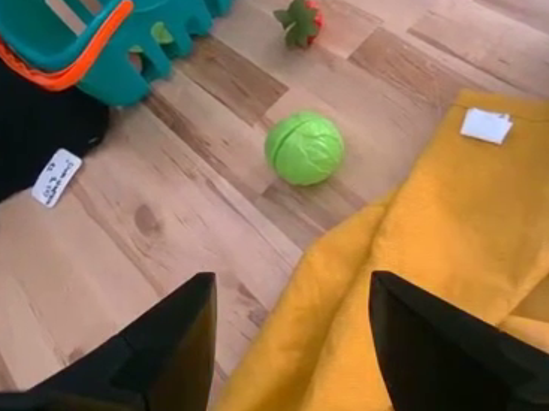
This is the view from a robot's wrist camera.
From the image, the width of the green ball is estimated at 48 mm.
The yellow cloth appears at a camera distance of 263 mm.
From the camera's viewpoint, the closer of the green ball and the strawberry seen at [301, 18] is the green ball.
From the look of it, the white tag seen at [56, 177] is 428 mm from the camera.
